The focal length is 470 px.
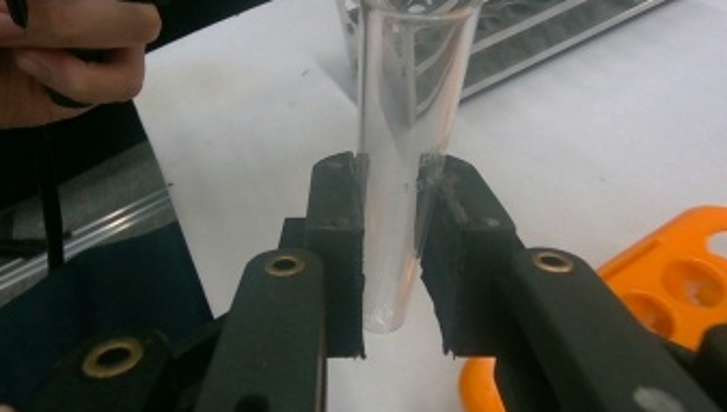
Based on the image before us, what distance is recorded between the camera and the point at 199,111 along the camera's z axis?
1.203 ft

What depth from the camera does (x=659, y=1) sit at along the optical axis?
33.7 centimetres

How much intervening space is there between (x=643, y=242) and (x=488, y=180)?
10.4cm

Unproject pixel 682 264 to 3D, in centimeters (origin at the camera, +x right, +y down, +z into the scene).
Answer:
(10.9, 2.0, 16.1)

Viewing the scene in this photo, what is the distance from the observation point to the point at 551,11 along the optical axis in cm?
29.4

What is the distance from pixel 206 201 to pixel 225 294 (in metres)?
0.076

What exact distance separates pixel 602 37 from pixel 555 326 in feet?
1.110

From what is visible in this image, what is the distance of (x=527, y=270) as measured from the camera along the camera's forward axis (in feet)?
0.238

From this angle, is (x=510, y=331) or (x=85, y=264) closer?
(x=510, y=331)

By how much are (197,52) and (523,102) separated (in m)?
0.298

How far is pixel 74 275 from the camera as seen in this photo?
337 mm

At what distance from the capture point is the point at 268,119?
1.122ft

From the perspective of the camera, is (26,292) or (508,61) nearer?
(508,61)

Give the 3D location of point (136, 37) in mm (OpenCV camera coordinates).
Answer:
(-88, -66, 179)

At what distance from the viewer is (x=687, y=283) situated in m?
0.159

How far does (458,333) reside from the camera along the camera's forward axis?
0.275ft

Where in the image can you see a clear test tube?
(408, 124)

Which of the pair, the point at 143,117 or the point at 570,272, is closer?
the point at 570,272
